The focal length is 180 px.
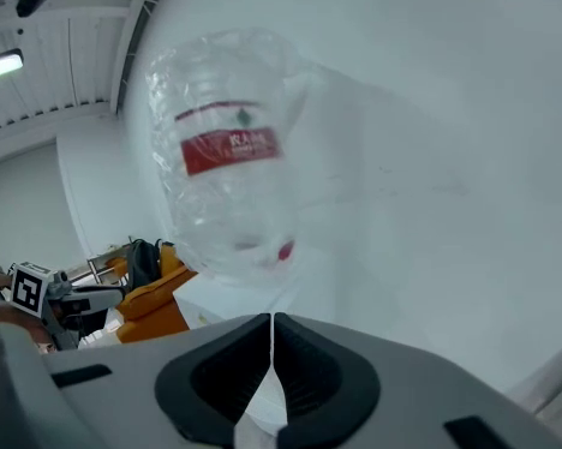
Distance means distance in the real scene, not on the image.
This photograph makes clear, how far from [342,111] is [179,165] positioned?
1.203 feet

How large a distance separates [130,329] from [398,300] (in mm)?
1124

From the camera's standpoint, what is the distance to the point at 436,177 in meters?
0.297

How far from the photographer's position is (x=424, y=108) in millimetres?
267

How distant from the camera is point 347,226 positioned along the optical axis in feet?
1.513

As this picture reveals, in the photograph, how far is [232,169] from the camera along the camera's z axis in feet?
0.944

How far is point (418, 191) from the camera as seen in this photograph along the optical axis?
1.085 feet

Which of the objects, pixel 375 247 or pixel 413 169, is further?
pixel 375 247

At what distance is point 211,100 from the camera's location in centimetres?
25.2

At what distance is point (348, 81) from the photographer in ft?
1.101

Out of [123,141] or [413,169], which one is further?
[123,141]

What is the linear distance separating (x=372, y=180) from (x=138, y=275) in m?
1.518

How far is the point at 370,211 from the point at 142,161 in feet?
7.077

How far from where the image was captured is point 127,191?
202.4cm

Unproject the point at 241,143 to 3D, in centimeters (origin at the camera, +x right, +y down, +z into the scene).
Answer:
(-6.4, -13.4, 28.1)

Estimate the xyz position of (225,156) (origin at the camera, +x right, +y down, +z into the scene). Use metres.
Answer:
(-0.089, -0.110, 0.276)

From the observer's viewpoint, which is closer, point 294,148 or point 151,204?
point 294,148

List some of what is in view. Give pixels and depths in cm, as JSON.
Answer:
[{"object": "red label", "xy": [232, 151], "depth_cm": 27.8}]
